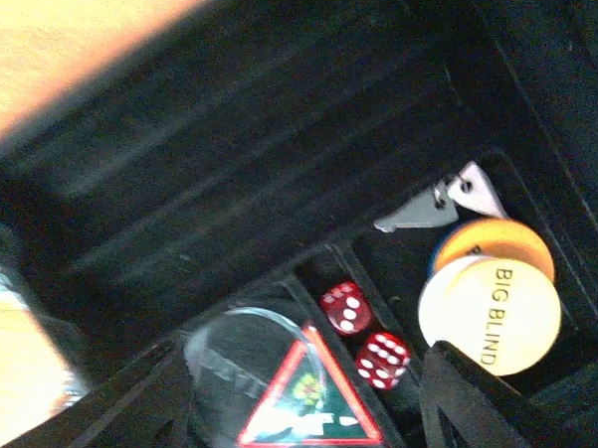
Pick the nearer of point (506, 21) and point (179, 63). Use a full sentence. When point (506, 21) and point (179, 63) are compared by distance to the camera, the closer is point (506, 21).
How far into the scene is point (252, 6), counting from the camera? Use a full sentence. Point (252, 6) appears at a camera distance of 6.3 inches.
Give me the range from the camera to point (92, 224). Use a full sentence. Along the camera's viewing axis, point (92, 224) is 6.6 inches out.
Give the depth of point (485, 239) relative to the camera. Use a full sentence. Along the camera's viewing axis, point (485, 239) is 6.1 inches out.
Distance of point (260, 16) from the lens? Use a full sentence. Along the camera's viewing axis, point (260, 16) is 6.3 inches out.
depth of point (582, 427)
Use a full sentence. In camera coordinates, point (582, 427) has a depth of 6.8 inches.
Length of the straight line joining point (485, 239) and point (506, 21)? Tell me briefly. Straight-line distance, point (485, 239) to point (506, 21): 3.1 inches.
